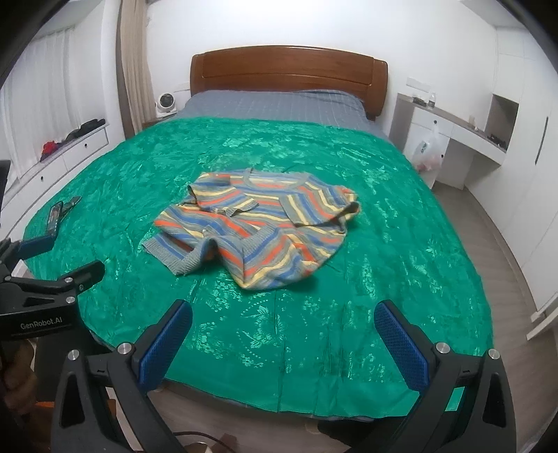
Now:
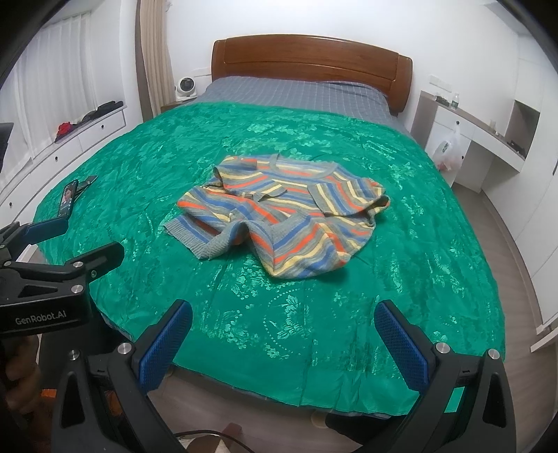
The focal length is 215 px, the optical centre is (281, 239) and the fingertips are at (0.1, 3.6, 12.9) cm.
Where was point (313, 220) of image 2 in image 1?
[281, 231]
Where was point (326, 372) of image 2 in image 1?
[302, 378]
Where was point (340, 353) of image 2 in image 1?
[313, 359]
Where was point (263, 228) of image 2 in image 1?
[232, 243]
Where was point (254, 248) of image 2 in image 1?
[225, 263]
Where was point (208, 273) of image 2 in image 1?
[185, 287]
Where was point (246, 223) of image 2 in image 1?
[215, 239]
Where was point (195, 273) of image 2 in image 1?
[173, 288]
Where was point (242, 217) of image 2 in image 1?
[215, 233]
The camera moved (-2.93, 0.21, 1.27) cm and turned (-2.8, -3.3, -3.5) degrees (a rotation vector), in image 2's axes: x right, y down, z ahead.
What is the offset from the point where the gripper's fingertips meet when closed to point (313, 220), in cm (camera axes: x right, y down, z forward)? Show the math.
Match in image 1: (281, 231)
Lens distortion: small
With the camera's turn undone = (281, 231) rotated by (2.8, 3.3, 3.5) degrees = (294, 221)
Parallax in x = 294 - 313 = -19 px
Pixels from centre = 294 - 281 = 13 px
Depth = (focal length * move right - pixels from centre * move ahead) / parallax = (215 * (-2.93) - 13 * 1.27) / (-19) = (-629.95 - 16.51) / (-19) = -646.46 / (-19) = 34.0 cm
Right of the camera = (x - centre x) * depth / focal length = (313 - 281) * 34.0 / 215 = 5.1 cm
Down from the camera = (y - centre y) * depth / focal length = (220 - 239) * 34.0 / 215 = -3.0 cm
From the fingertips = (right, down, depth) - fingertips = (5.1, -3.0, 34.0) - (0.1, 3.6, 12.9) = (5.0, -6.6, 21.1) cm
Between the fingers? no
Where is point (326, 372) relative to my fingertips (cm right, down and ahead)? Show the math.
Match in image 1: (302, 378)
Lens distortion: too large to triangulate
Depth ≈ 24.0 cm
Right of the camera ≈ 5.9 cm
Down from the camera ≈ 17.5 cm
From the fingertips = (right, down, depth) - fingertips = (5.9, 17.5, 24.0) - (0.1, 3.6, 12.9) = (5.8, 13.9, 11.1) cm
Between the fingers? no
